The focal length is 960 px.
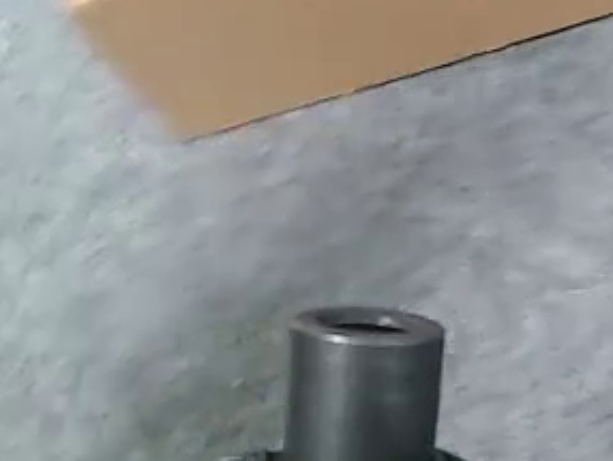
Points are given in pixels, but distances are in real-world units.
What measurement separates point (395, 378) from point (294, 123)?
0.230m

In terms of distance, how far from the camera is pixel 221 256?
1.036ft

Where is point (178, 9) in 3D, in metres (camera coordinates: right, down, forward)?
(-0.038, -0.066, 0.304)

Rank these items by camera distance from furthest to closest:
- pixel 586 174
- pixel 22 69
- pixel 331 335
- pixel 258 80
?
pixel 22 69 > pixel 258 80 > pixel 586 174 > pixel 331 335

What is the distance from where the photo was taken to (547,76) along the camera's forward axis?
29.8 cm

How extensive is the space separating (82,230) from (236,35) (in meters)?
0.093

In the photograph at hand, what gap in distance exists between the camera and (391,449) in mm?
113

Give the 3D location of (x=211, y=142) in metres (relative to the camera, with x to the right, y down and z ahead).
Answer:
(-0.033, -0.030, 0.349)

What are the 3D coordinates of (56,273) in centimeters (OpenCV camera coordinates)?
(-8.6, 1.5, 34.5)

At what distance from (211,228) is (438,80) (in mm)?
89

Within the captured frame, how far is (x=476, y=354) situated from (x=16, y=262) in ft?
0.596

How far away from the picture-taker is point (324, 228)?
30.3 centimetres

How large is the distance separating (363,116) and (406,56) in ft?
0.078

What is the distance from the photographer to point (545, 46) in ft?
1.001

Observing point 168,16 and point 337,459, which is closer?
point 337,459

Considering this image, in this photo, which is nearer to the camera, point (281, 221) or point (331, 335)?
point (331, 335)

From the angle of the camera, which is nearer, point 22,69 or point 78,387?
point 78,387

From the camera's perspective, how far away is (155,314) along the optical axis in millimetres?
315

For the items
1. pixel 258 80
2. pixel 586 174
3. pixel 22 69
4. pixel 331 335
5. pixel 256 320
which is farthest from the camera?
pixel 22 69

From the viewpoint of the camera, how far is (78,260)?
1.130 ft

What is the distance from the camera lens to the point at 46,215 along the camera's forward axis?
36.5cm

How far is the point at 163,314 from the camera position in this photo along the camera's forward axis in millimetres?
313

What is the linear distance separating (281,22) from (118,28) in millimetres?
50
